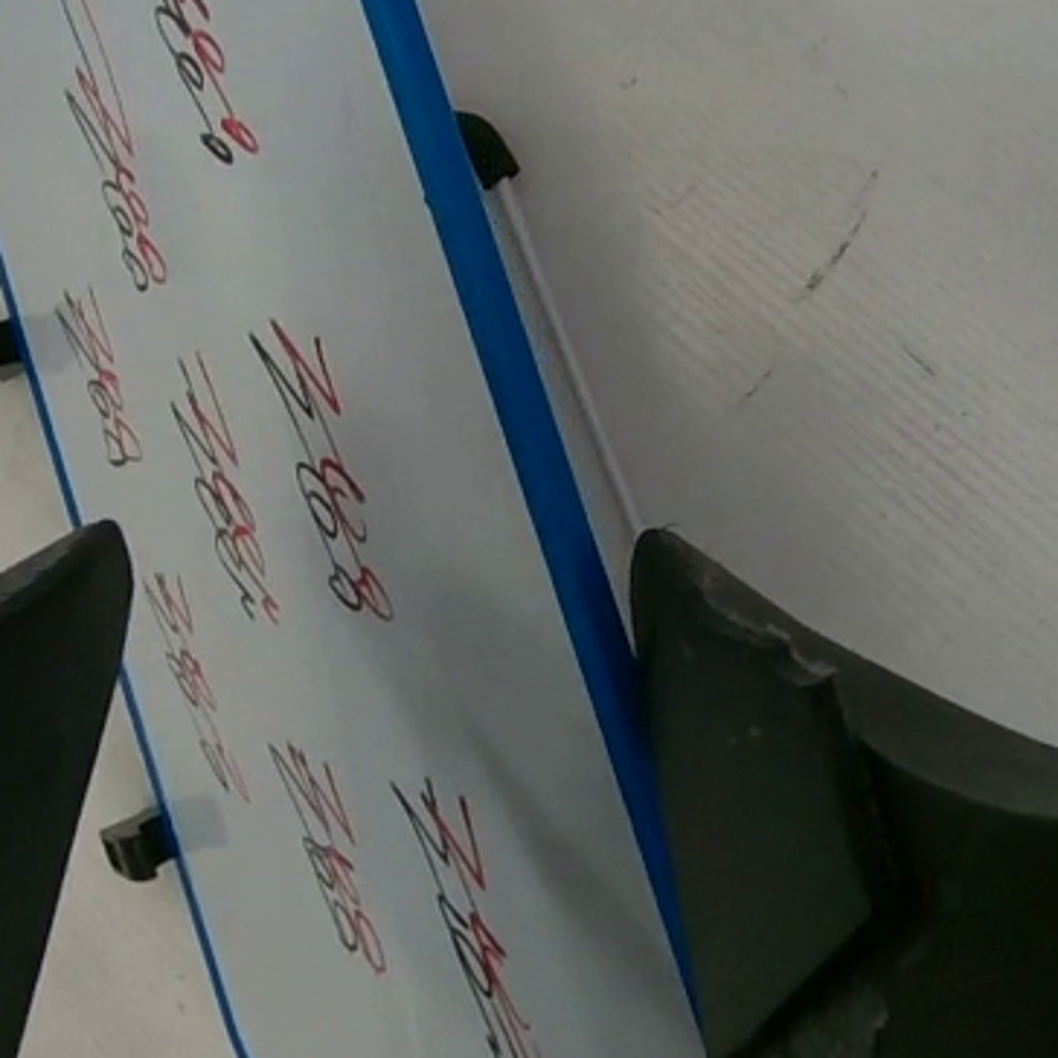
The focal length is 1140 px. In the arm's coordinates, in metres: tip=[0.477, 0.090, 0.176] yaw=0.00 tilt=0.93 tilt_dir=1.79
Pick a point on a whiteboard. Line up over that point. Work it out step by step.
Whiteboard: pixel (286, 379)
Where the gripper would land: (422, 539)
Offset right in the picture ~ -0.030 m
Offset up in the picture ~ 0.025 m
Picture right, in the arm's axes = (cos(yaw), sin(yaw)) = (cos(0.00), sin(0.00)) = (1.000, 0.000)
Picture up, in the arm's axes = (-sin(yaw), cos(yaw)) = (0.000, 1.000)
Move = offset right * picture right + offset up * picture up = -0.030 * (1.000, 0.000) + 0.025 * (0.000, 1.000) = (-0.030, 0.025) m
New position = tip + move = (0.477, 0.090) + (-0.030, 0.025) = (0.447, 0.115) m
Length of the move = sqrt((-0.030)**2 + 0.025**2) = 0.039 m
Lined up to begin with (within 0.02 m)? 0.039 >= 0.02, so no
